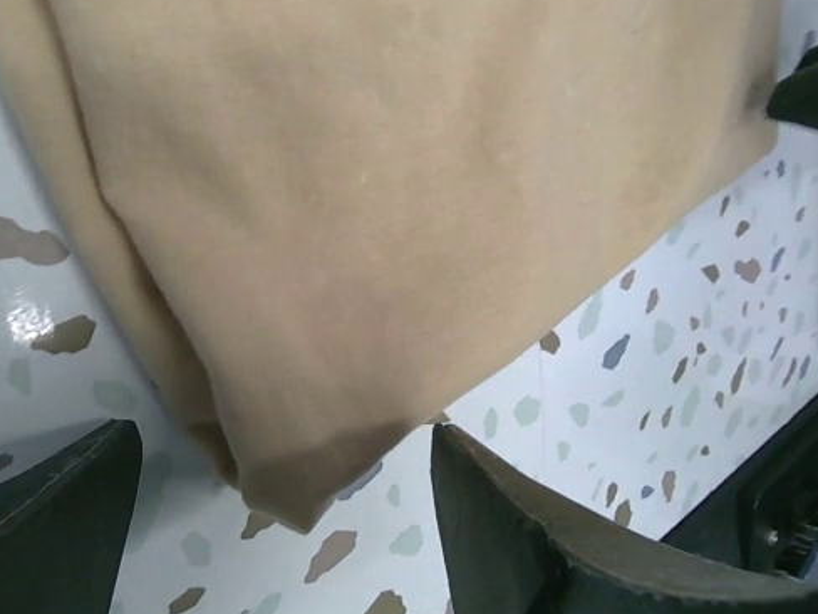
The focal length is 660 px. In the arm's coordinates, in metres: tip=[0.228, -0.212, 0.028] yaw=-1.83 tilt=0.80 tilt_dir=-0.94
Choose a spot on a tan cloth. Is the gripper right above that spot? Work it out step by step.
Tan cloth: at (344, 155)
Going straight down, the gripper lands at: (283, 437)
Error right in the picture: about 0.019 m
Error up in the picture: about 0.062 m
Picture right, in the arm's axes = (cos(yaw), sin(yaw)) = (cos(-1.83), sin(-1.83)) = (-0.256, -0.967)
Picture up, in the arm's axes = (-sin(yaw), cos(yaw)) = (0.967, -0.256)
Move = error right * picture right + error up * picture up = 0.019 * (-0.256, -0.967) + 0.062 * (0.967, -0.256) = (0.055, -0.034) m
Goal = tip + move = (0.228, -0.212) + (0.055, -0.034) = (0.283, -0.246) m
Distance to move = sqrt(0.055^2 + (-0.034)^2) = 0.065 m
Lined up (within 0.02 m)? 0.065 >= 0.02, so no
